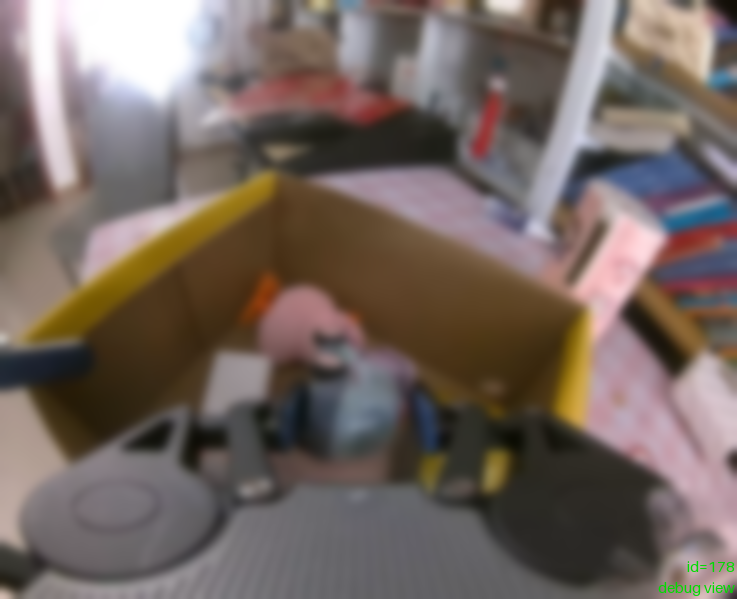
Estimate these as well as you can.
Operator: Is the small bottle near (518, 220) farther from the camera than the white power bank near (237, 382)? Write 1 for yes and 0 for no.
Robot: 1
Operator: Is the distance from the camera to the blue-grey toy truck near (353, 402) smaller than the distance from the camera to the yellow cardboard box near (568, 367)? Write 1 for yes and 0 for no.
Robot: 1
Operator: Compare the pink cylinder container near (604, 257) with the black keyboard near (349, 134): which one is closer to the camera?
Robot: The pink cylinder container.
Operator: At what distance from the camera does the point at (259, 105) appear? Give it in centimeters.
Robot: 65.5 cm.
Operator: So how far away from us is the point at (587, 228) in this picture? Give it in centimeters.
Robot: 21.0 cm.
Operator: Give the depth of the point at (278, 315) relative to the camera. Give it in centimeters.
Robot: 23.0 cm.
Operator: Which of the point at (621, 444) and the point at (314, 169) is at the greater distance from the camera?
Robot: The point at (314, 169).
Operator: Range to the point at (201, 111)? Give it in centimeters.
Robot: 195.6 cm.
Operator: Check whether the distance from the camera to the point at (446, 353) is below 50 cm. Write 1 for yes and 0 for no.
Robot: 1
